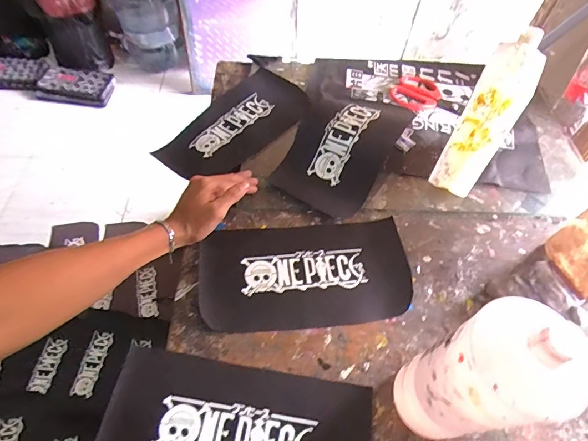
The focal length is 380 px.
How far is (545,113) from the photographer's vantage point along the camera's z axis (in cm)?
70.6

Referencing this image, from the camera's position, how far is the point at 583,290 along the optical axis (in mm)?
492

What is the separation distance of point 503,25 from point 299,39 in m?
0.992

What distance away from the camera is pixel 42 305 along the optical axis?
1.092ft

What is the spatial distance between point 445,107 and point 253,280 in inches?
19.11

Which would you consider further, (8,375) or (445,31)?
(445,31)

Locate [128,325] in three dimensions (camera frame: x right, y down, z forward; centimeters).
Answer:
(-46.1, 29.2, 104.7)

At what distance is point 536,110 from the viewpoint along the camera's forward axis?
2.327ft

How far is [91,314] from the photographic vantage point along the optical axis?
3.468ft

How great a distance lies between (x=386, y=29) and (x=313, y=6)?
0.404m

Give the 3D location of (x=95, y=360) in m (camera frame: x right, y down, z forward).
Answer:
(-0.525, 0.372, 0.995)

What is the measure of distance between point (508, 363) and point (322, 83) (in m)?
0.585

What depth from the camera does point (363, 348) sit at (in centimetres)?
45.6

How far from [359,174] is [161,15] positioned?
1.143m

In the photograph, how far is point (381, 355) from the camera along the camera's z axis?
453mm

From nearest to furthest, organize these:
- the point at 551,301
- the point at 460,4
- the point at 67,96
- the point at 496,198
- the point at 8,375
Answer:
the point at 551,301 → the point at 496,198 → the point at 8,375 → the point at 67,96 → the point at 460,4

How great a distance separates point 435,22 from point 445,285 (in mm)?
1587

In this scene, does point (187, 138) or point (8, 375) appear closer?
point (187, 138)

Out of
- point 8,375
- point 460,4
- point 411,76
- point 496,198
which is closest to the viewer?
point 496,198

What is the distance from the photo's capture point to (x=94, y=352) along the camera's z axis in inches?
39.46

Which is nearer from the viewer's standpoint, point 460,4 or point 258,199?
point 258,199

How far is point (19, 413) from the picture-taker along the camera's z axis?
0.913 metres

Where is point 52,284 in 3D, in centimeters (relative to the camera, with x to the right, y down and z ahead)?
(-21.6, 5.7, 33.6)
